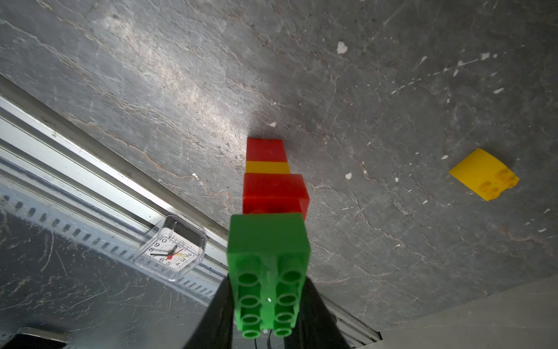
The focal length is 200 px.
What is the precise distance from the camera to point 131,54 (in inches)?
5.33

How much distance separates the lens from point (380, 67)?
14.9cm

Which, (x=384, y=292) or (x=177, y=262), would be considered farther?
(x=384, y=292)

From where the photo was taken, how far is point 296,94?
6.17 inches

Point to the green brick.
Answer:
(269, 241)

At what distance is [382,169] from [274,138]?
12.0 centimetres

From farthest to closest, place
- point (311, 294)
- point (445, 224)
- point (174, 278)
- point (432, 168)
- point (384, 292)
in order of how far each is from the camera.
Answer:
1. point (384, 292)
2. point (445, 224)
3. point (174, 278)
4. point (432, 168)
5. point (311, 294)

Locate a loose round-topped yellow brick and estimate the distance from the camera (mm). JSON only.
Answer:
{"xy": [483, 173], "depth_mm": 193}

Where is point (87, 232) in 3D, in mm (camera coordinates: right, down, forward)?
(-211, 62, 228)

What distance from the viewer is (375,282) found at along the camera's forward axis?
0.340 meters

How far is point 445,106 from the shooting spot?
0.169 meters

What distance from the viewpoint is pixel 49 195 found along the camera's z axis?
0.196 meters

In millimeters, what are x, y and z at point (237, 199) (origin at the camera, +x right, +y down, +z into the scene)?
(-35, 25, 215)

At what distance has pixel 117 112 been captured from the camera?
156 millimetres

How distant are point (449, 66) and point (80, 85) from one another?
0.280m

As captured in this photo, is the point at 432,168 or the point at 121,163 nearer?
the point at 121,163

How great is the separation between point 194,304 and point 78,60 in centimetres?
35.0

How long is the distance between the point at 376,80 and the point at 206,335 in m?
0.182

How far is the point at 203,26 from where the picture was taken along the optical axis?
0.129 m
